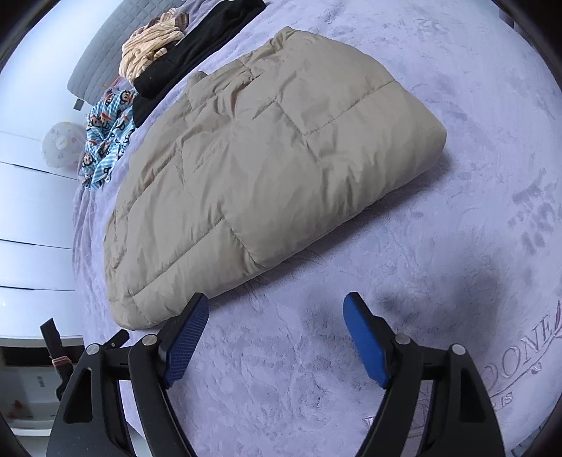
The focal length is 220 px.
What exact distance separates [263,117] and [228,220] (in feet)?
0.292

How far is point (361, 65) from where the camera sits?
0.368 feet

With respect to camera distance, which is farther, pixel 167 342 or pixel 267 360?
pixel 267 360

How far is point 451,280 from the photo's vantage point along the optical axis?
0.117m

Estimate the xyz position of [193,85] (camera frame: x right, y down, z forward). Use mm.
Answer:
(-117, -220, 231)

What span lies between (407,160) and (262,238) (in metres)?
0.109

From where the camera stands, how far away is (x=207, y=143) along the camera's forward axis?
0.193 meters

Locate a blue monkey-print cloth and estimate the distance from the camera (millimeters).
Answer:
(105,137), 568 millimeters

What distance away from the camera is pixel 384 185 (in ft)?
0.391

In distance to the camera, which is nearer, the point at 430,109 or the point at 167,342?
the point at 167,342

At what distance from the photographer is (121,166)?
1.521ft

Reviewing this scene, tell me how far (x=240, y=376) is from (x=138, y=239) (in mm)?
198

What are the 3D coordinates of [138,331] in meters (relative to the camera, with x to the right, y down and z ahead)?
(-0.253, 0.169, 0.314)

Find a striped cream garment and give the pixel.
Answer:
[151, 53]

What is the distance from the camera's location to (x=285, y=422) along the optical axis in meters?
0.163

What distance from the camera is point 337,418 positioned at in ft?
0.457

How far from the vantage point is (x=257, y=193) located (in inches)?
5.67

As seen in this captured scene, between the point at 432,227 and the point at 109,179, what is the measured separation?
784 mm

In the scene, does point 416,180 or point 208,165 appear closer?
point 416,180
